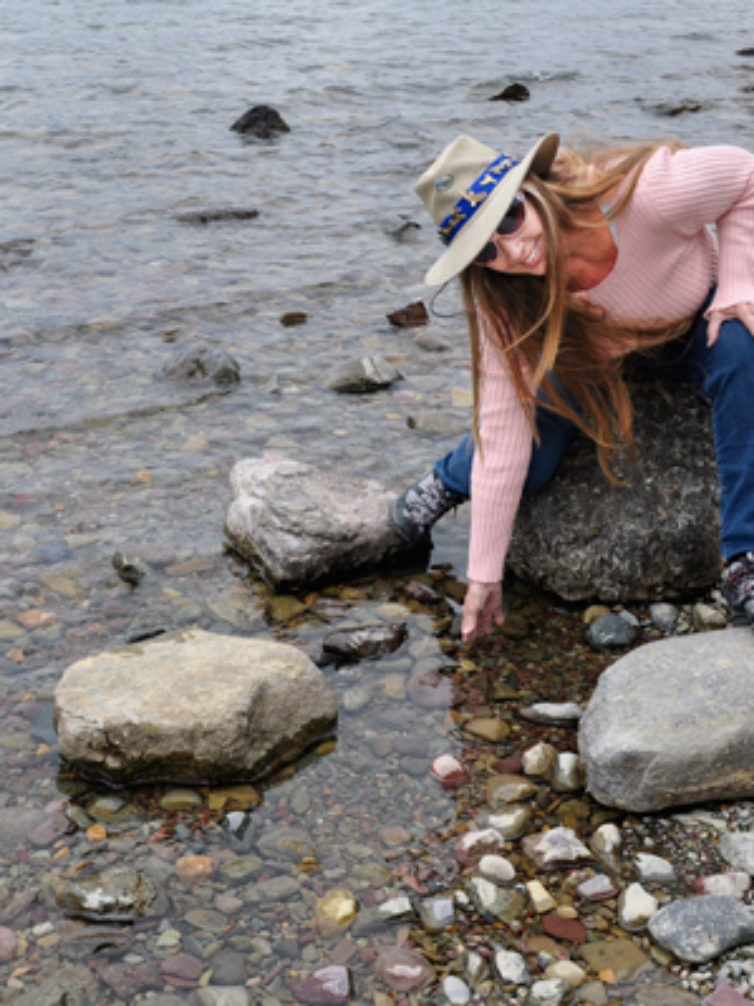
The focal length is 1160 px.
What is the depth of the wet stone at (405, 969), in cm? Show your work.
Endpoints: (376, 969), (433, 969)
True span ≈ 15.4 cm
Span in pixels = 433 - 376 = 57 px
Depth = focal length × true span / span in pixels = 1160 × 15.4 / 57 = 313.4 cm
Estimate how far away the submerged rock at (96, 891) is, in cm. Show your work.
Endpoints: (44, 894), (161, 894)
True span ≈ 34.4 cm
Span in pixels = 161 - 44 = 117 px
Depth = focal length × true span / span in pixels = 1160 × 34.4 / 117 = 341.1 cm
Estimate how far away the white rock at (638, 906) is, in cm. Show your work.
Endpoints: (636, 882), (636, 930)
True span ≈ 13.4 cm
Span in pixels = 930 - 882 = 48 px
Depth = focal length × true span / span in pixels = 1160 × 13.4 / 48 = 323.8 cm
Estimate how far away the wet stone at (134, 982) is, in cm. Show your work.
Endpoints: (102, 982), (163, 982)
True span ≈ 16.6 cm
Span in pixels = 163 - 102 = 61 px
Depth = focal length × true span / span in pixels = 1160 × 16.6 / 61 = 315.7 cm
